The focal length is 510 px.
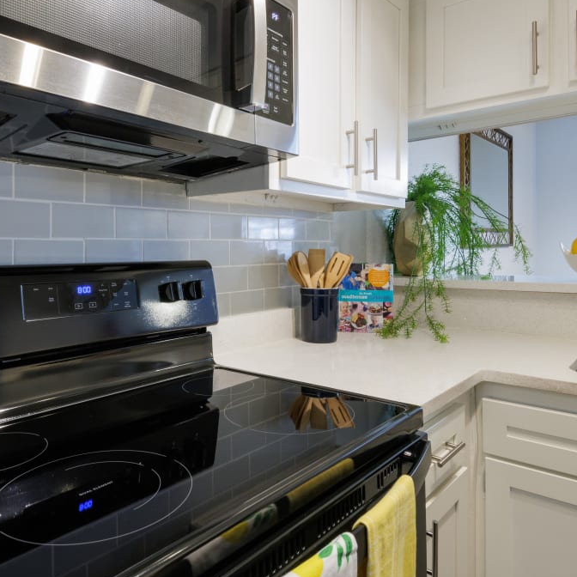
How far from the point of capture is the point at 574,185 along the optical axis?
4222 millimetres

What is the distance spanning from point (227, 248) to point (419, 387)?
2.22 ft

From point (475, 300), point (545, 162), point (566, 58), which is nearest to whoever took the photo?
point (566, 58)

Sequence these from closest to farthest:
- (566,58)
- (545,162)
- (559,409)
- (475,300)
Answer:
(559,409) → (566,58) → (475,300) → (545,162)

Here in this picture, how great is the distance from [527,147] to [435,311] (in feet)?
8.49

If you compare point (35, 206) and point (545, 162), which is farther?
point (545, 162)

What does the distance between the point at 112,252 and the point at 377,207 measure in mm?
1034

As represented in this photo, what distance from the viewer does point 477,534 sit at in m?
1.43

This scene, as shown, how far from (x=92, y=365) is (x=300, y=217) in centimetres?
101

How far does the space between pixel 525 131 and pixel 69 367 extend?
3.94 metres

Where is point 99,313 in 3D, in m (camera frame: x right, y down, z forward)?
(-0.40, 0.05, 1.05)

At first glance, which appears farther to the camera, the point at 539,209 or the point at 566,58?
the point at 539,209

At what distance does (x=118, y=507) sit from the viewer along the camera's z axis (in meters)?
0.60

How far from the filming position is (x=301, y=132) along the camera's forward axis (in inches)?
53.5

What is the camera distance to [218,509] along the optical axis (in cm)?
60

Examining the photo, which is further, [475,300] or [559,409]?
[475,300]

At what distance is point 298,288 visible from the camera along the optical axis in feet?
6.07

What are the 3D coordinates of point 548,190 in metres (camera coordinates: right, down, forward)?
(2.08, -0.81, 4.30)

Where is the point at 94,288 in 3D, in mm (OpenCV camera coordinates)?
(-409, -2, 1047)

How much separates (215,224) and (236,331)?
0.32 meters

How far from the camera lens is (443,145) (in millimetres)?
2667

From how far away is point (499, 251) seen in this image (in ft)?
11.2

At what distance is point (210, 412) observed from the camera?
0.97 metres
